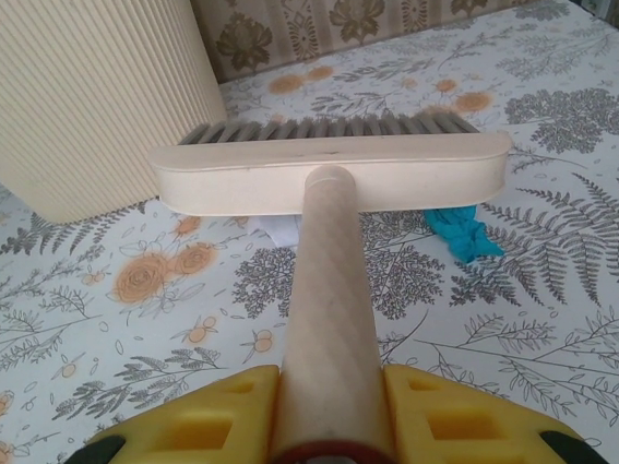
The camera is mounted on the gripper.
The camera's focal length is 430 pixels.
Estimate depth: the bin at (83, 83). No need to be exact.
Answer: 294 millimetres
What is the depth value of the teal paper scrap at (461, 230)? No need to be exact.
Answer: 271 millimetres
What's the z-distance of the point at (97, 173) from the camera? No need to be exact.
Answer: 354 millimetres
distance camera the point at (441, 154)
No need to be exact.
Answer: 167 millimetres
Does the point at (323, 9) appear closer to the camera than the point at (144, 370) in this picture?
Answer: no
